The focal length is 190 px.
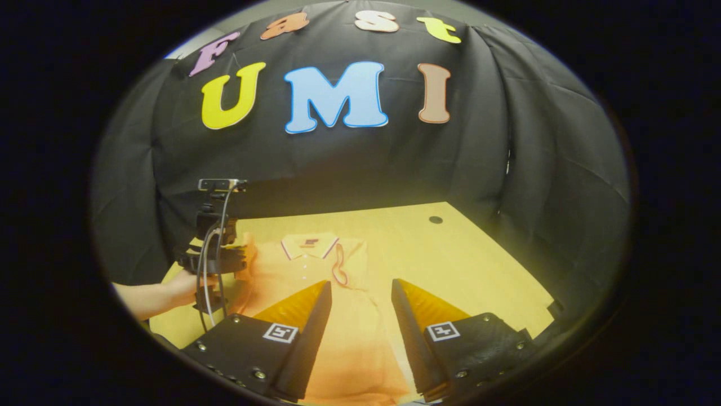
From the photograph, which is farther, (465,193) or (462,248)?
(465,193)

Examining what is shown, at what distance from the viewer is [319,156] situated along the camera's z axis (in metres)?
0.584

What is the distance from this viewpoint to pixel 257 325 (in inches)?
2.43

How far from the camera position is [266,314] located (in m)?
0.081

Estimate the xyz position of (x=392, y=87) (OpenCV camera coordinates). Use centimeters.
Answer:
(10.9, -47.3, 48.3)

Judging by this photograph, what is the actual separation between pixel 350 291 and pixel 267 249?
28.3 cm

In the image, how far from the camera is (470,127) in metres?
0.569

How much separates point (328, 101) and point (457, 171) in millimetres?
600

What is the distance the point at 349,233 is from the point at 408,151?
15.57 inches

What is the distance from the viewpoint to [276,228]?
0.593m

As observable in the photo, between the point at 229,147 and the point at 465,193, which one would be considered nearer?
the point at 229,147

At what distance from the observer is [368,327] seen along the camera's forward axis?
270 mm

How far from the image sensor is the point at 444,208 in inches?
27.71

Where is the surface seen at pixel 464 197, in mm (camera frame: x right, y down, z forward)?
(470, -57, 713)

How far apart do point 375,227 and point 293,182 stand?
0.346 metres

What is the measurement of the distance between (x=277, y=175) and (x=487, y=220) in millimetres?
952

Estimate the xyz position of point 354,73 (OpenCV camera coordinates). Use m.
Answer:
(-0.021, -0.519, 0.442)

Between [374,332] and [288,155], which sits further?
[288,155]

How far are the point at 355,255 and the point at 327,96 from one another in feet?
1.861

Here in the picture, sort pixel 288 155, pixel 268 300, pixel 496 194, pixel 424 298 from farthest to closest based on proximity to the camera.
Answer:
pixel 496 194 → pixel 288 155 → pixel 268 300 → pixel 424 298

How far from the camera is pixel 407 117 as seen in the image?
55.0cm

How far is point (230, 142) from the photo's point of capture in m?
0.491

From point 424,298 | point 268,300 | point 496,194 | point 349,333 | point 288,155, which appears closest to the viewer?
point 424,298
